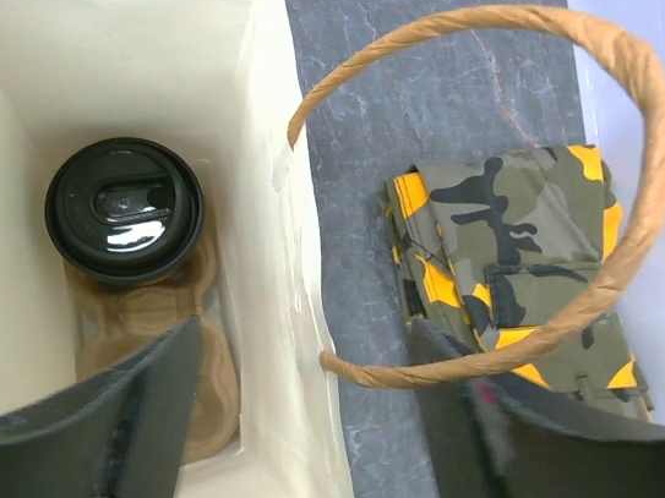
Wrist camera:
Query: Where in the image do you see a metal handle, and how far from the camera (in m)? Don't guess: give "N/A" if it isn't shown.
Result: N/A
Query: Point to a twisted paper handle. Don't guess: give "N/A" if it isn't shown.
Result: 661,156
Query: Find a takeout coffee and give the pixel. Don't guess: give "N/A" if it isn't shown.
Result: 124,208
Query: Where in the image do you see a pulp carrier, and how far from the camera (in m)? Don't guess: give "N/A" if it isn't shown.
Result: 214,394, 0.345m
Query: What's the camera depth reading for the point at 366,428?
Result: about 0.412m
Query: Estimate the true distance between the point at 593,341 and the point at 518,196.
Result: about 0.155m
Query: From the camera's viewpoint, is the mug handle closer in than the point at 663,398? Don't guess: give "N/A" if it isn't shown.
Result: N/A
